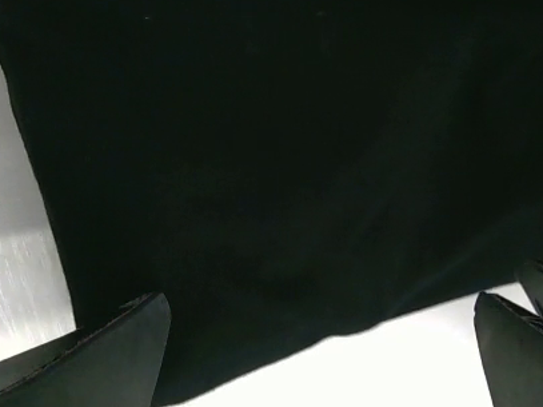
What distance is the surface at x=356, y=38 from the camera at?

15.9 centimeters

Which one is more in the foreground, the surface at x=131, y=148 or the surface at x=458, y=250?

the surface at x=131, y=148

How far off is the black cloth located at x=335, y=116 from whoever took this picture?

16.8 centimeters

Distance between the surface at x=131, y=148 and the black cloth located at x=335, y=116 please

6.2 centimeters

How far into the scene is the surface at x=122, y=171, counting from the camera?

14.9 centimeters

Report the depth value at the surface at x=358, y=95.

16.7 centimeters

